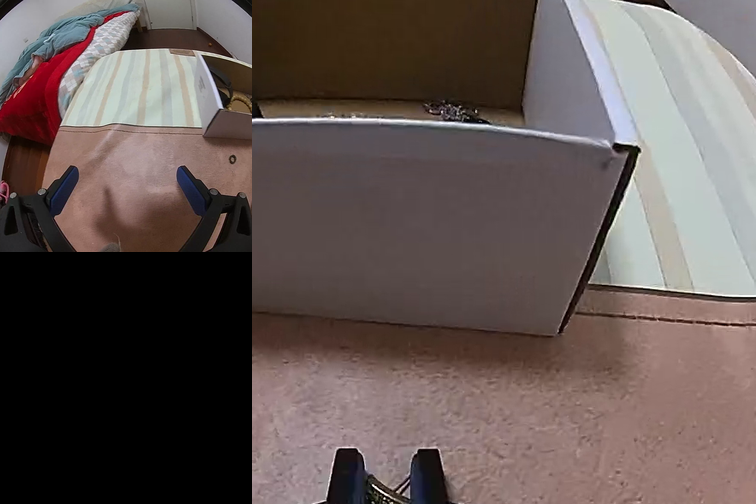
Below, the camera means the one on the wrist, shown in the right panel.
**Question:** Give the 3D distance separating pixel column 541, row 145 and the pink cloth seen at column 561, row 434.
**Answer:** 78 millimeters.

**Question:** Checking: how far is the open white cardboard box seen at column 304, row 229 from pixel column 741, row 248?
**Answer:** 163 millimeters.

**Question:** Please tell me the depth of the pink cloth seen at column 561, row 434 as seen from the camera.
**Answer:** 137 millimeters.

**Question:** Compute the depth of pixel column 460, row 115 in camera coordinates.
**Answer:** 220 millimeters.

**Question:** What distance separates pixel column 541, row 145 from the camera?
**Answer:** 103 millimeters.

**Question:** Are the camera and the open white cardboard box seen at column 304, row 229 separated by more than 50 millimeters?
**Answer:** Yes.

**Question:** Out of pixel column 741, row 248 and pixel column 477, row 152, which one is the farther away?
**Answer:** Pixel column 741, row 248.

